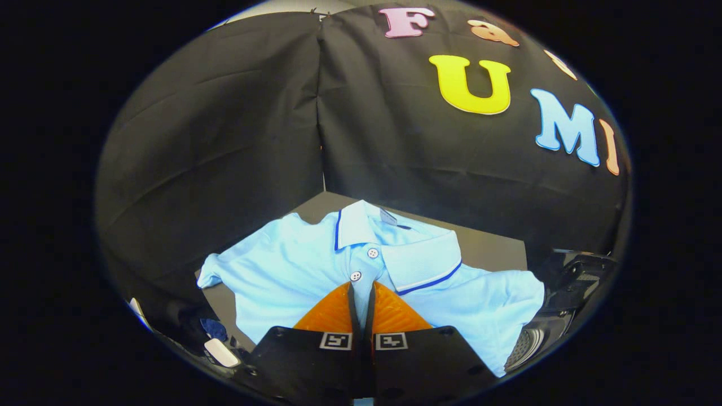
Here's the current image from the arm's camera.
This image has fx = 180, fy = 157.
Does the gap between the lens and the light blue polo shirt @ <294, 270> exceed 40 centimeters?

No.

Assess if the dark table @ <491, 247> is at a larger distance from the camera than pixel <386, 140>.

No.

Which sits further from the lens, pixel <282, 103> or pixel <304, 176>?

Pixel <304, 176>.

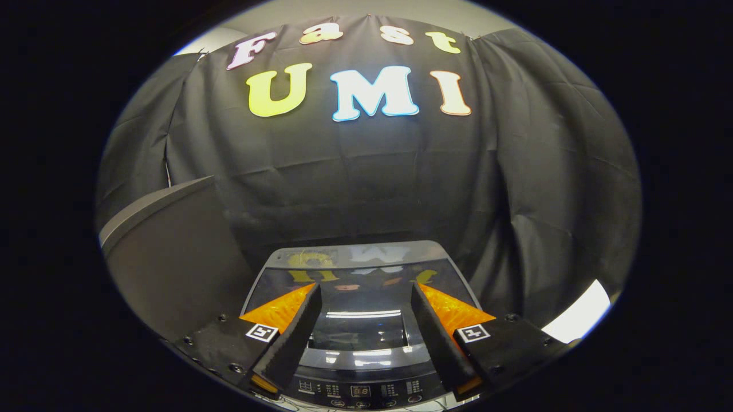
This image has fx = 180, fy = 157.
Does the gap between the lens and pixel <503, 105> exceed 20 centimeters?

Yes.

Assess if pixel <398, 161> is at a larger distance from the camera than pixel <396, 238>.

No.

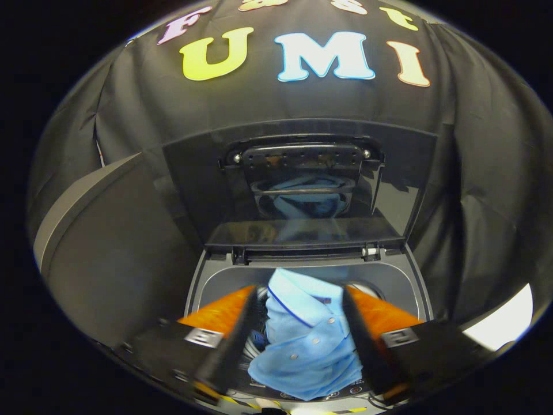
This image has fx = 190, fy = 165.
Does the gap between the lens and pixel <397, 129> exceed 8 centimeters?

Yes.

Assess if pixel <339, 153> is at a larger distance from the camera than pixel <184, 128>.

No.

